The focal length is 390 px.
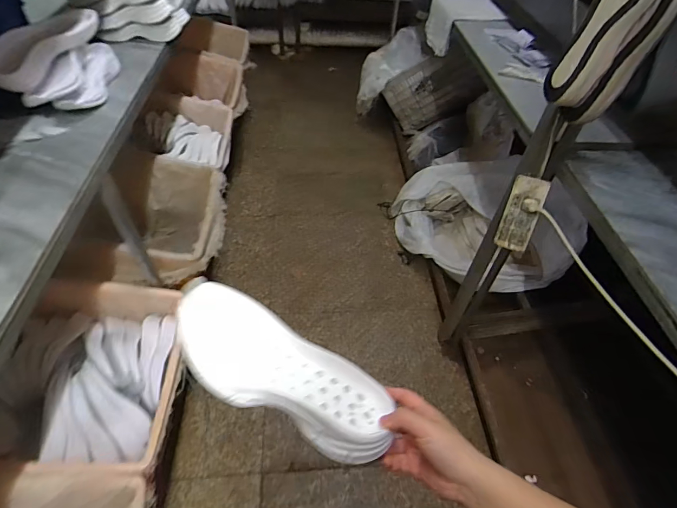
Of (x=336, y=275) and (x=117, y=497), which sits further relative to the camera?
(x=336, y=275)

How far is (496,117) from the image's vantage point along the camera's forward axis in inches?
86.94

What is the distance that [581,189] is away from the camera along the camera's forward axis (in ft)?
2.80

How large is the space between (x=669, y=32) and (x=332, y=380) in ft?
2.44

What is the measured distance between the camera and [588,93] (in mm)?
702

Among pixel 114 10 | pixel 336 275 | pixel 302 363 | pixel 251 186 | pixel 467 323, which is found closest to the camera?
pixel 302 363

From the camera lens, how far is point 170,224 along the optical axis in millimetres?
1728

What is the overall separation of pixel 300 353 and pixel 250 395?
0.08m

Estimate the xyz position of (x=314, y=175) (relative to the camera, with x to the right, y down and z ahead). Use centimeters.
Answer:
(-14.9, -48.3, 242.0)

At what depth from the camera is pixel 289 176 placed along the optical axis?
2378mm

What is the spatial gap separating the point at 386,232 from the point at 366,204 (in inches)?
10.36

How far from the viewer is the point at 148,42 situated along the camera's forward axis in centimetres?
124.9

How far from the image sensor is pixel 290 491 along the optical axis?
1.28 meters

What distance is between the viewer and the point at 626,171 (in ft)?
3.04

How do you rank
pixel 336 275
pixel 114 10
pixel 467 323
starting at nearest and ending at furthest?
pixel 114 10 < pixel 467 323 < pixel 336 275

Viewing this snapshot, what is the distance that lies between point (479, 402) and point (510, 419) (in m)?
0.20

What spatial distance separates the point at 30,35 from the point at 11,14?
0.541ft

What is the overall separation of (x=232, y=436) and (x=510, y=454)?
1.07 meters

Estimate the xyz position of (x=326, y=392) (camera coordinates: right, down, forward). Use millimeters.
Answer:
(-13, 158, 446)

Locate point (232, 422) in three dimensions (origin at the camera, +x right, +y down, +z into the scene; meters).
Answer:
(-0.377, 0.599, 1.395)

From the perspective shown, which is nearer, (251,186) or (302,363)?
(302,363)

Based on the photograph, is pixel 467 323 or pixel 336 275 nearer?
pixel 467 323

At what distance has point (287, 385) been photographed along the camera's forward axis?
43.6cm
